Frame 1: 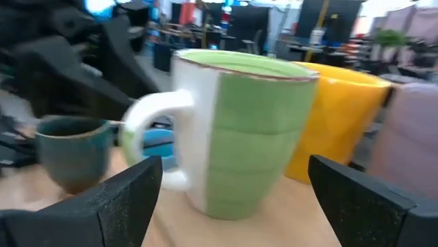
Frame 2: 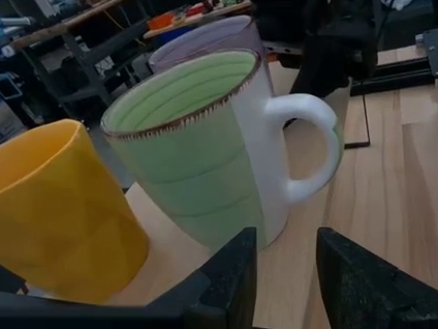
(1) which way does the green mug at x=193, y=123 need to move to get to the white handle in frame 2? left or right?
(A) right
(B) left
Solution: A
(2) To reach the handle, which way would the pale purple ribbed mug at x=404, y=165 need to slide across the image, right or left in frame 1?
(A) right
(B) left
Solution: B
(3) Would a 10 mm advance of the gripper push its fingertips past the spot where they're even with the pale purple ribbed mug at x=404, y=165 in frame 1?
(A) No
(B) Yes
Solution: A
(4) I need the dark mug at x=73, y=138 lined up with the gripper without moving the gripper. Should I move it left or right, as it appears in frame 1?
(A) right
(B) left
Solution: A
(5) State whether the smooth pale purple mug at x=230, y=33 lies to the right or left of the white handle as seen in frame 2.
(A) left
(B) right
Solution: A
